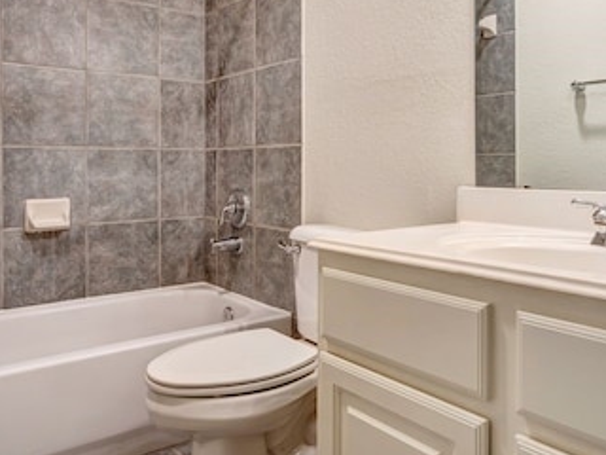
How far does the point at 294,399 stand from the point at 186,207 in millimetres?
1236

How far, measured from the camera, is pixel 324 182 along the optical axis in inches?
72.4

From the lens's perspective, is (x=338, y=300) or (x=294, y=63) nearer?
(x=338, y=300)

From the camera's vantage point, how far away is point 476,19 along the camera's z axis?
133 cm

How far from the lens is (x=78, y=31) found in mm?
2032

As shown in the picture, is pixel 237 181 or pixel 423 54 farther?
pixel 237 181

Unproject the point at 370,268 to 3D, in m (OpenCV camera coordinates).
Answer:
(0.13, 0.07, 1.02)

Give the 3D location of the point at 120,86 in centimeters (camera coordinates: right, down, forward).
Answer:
(-80, -62, 216)

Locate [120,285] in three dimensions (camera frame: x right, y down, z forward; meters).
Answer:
(-0.81, 0.24, 2.27)

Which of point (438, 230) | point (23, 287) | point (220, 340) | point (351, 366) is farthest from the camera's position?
point (23, 287)

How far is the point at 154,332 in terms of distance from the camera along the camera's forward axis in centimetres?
231

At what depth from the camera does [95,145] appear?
214cm

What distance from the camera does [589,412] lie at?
711mm

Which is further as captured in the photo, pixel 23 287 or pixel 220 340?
pixel 23 287

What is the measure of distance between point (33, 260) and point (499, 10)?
1.89 meters

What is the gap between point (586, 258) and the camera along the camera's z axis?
3.40 ft

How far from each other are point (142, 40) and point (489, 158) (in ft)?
5.28

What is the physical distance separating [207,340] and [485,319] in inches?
40.6

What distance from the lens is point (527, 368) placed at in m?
0.78

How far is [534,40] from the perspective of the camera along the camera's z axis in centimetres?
127

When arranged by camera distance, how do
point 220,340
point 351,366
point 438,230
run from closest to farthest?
point 351,366 < point 438,230 < point 220,340

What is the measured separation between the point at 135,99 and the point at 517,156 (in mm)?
1620

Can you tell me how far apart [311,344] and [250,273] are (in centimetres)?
53
